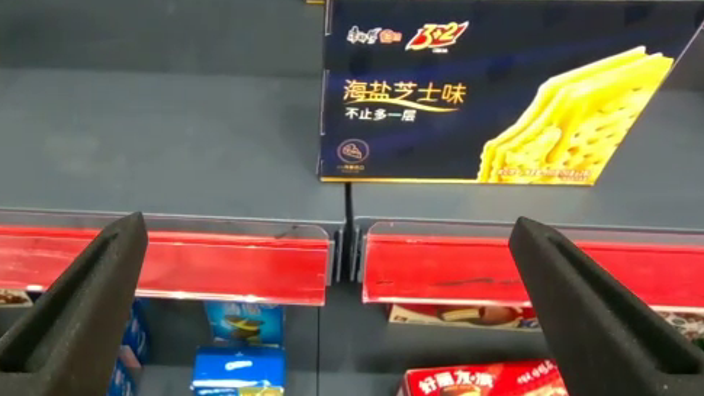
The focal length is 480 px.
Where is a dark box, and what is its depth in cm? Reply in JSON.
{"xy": [497, 86], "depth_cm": 22.2}
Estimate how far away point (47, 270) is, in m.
0.269
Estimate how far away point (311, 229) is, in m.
0.254
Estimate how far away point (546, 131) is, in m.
0.240
